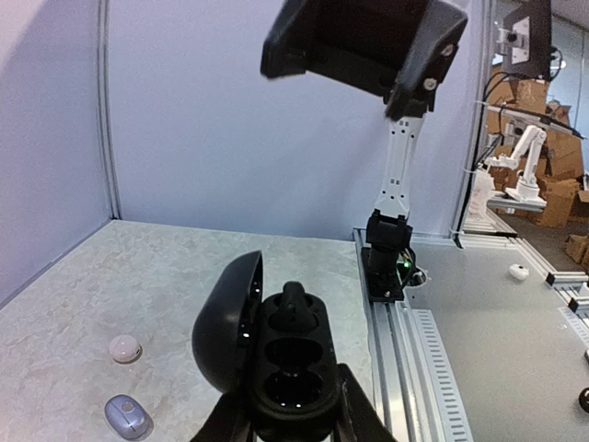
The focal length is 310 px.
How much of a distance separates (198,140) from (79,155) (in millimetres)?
345

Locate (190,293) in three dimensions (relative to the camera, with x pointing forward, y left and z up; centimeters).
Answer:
(56.1, 19.1, -14.4)

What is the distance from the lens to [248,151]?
31.06 inches

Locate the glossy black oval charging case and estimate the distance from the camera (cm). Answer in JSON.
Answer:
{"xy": [290, 367], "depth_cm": 7.9}

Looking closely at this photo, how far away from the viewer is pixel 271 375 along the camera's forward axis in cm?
7.5

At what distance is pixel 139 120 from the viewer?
2.586ft

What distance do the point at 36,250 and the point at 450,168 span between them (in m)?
1.06

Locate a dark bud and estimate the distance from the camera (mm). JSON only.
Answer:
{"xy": [293, 302], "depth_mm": 103}

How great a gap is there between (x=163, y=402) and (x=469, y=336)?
1.625ft

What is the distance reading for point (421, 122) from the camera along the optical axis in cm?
49.2

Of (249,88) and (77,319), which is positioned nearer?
(77,319)

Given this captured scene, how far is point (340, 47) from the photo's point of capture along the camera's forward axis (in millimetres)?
160

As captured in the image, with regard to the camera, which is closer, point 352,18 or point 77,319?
point 352,18

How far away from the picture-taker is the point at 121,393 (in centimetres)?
33.7

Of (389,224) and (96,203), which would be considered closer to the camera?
(389,224)

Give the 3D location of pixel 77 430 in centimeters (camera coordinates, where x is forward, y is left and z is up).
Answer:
(26.6, 27.0, -26.9)

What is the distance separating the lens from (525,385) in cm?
34.5

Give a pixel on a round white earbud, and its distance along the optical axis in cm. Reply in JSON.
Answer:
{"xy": [123, 348], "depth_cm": 39.0}

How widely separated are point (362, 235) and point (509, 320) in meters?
0.43

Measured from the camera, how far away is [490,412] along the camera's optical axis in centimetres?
31.4
